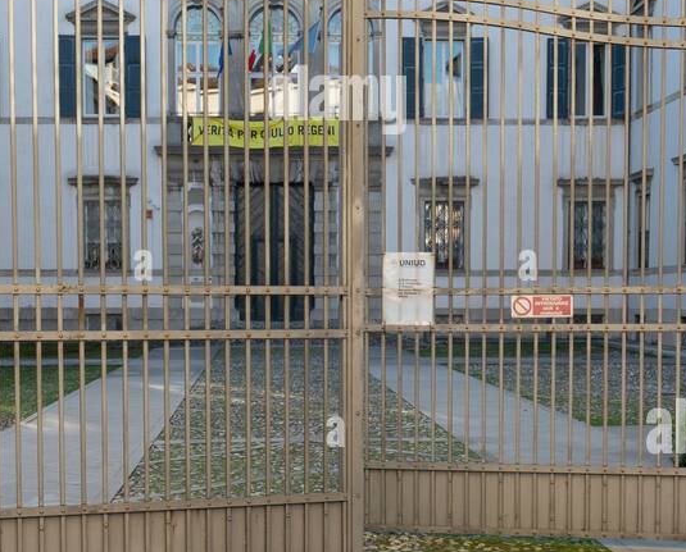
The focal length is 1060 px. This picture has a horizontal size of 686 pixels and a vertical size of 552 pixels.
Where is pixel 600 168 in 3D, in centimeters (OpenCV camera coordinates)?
(533, -225, 2187)

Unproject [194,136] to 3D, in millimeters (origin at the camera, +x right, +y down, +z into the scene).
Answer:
(-915, -864, 6459)

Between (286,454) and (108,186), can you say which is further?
(108,186)

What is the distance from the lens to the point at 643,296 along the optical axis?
7013 mm

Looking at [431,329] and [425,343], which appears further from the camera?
[425,343]

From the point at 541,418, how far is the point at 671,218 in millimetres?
10348

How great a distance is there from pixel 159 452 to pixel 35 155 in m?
5.64

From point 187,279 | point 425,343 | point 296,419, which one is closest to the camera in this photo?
point 187,279

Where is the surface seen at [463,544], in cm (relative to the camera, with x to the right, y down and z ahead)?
(82, 182, 751)

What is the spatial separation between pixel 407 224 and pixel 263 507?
18.7m

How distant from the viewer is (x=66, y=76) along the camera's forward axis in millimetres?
26252

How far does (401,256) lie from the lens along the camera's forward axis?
6.80 m

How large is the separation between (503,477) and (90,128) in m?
19.4

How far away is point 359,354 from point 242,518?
3.72 ft

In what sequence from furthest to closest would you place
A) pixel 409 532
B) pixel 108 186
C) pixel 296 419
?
pixel 108 186
pixel 296 419
pixel 409 532

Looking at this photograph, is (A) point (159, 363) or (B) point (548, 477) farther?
(A) point (159, 363)

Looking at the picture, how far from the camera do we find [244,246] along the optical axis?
608cm

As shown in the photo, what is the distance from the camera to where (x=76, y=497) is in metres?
8.56

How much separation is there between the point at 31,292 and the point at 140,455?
5.42 m

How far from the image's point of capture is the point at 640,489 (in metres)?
7.00

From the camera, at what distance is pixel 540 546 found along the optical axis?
24.4 ft

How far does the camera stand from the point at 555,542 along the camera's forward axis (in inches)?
296

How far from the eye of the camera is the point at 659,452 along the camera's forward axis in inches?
273
